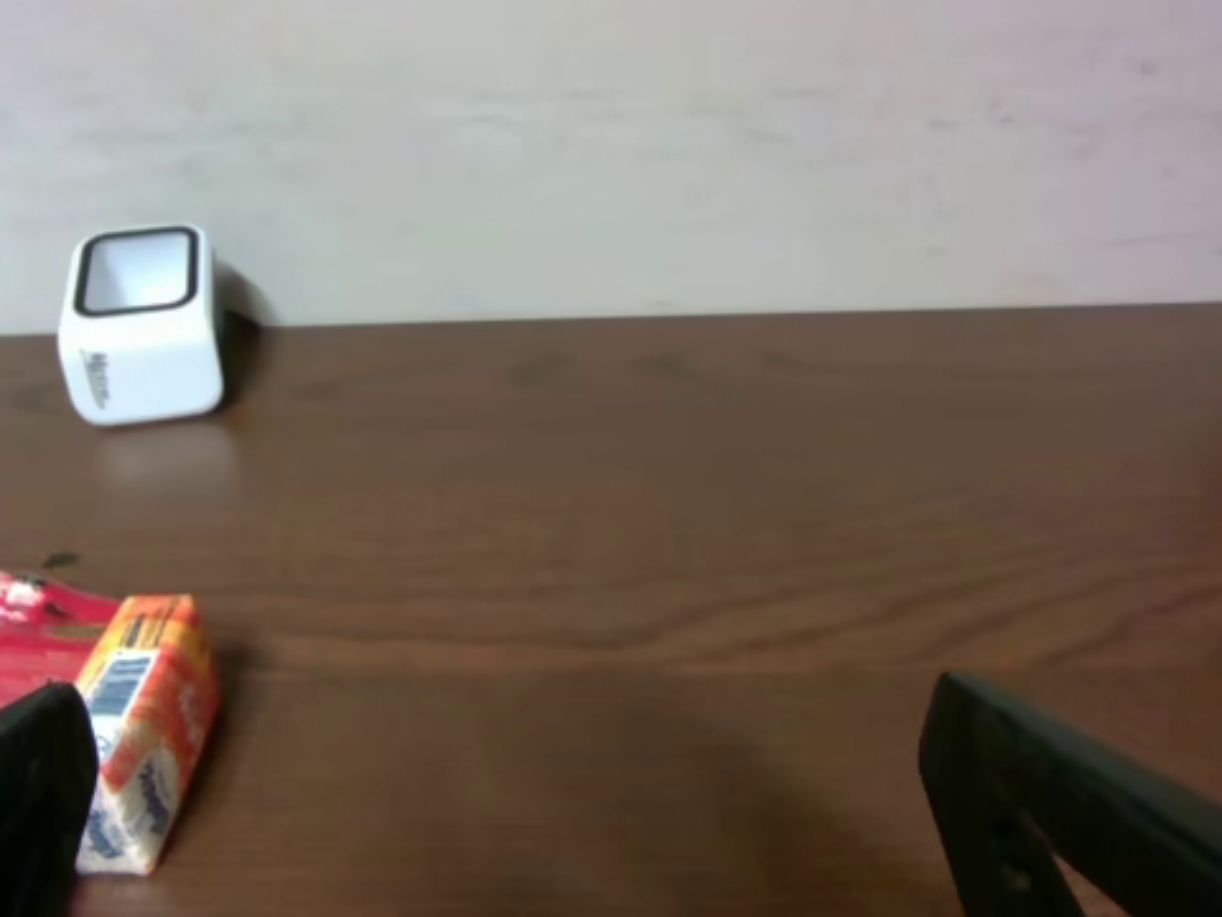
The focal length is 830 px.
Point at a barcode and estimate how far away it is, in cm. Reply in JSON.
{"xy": [126, 673], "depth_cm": 25.3}
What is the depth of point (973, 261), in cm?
56.8
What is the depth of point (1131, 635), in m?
0.315
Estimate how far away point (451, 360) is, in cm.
54.9
